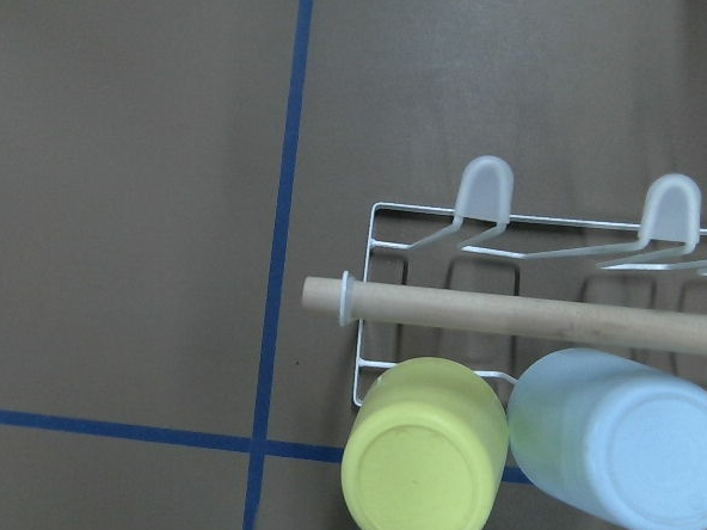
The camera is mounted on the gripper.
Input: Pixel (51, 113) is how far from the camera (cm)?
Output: ~39.7 cm
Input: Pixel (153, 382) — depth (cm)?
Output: ~37.4 cm
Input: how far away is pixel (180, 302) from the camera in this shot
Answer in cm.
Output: ~37.8 cm
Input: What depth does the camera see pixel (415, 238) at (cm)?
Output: ~36.8 cm
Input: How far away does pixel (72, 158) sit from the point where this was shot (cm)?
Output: ~39.3 cm
